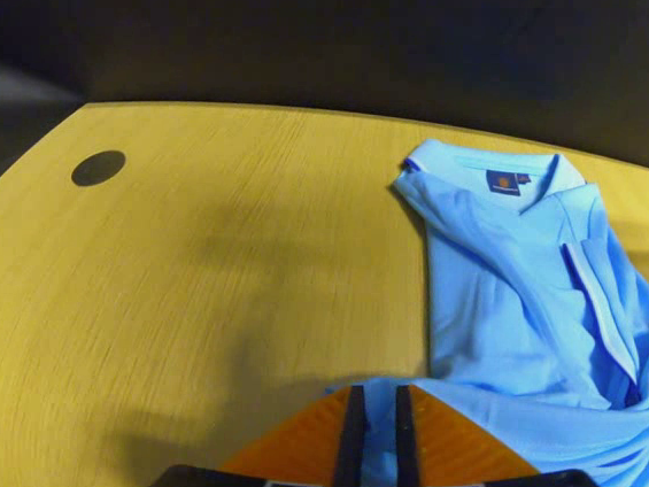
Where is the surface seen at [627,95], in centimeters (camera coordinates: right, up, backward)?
(28.0, 15.9, -23.2)

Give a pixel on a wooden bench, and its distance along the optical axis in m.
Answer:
(114, 300), 0.194 m

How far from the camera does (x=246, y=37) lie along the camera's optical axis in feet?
0.86

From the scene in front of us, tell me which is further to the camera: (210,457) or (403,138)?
(403,138)

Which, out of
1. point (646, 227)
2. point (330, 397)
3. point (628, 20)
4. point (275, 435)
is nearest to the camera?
point (275, 435)

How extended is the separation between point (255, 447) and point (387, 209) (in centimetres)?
19.9

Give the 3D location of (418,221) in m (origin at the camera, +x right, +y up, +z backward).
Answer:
(0.065, 0.017, -0.248)

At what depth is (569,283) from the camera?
0.19m

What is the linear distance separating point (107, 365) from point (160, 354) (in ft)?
0.11

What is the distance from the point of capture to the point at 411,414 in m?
0.11

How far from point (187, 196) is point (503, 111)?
29.1 cm

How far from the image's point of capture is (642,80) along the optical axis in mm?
209

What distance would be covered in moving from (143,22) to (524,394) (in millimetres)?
414

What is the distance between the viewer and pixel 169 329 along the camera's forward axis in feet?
0.60

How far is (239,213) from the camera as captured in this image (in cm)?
24.9

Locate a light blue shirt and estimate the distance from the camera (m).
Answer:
(539, 312), 0.166 m

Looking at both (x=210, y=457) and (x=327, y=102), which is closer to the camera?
(x=210, y=457)

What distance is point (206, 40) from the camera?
26.6cm

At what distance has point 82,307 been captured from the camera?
0.19 metres
